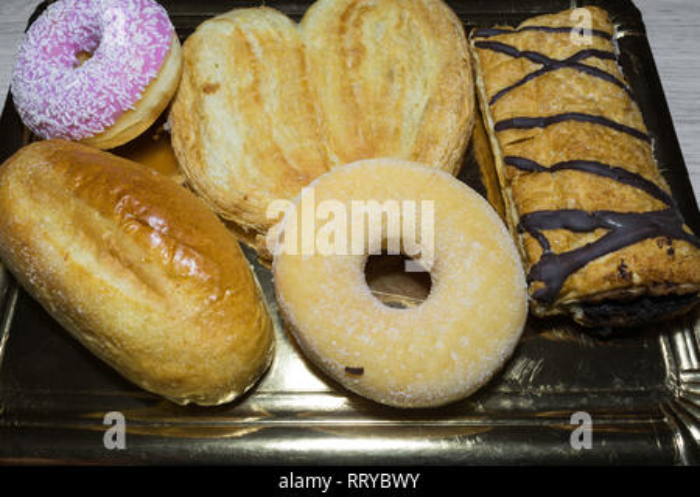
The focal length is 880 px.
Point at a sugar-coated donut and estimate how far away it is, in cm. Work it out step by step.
Position in the image: (425, 330)
Endpoints: (285, 215), (509, 354)
Apparent span = sqrt((509 - 285)^2 + (354 - 215)^2) = 264 px
Real span ≈ 9.6 cm
Distance from the camera = focal length * real span / apparent span = 880 * 9.6 / 264 = 32.0 cm
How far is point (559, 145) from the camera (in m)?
0.350
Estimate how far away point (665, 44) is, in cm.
44.3
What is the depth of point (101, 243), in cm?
31.3
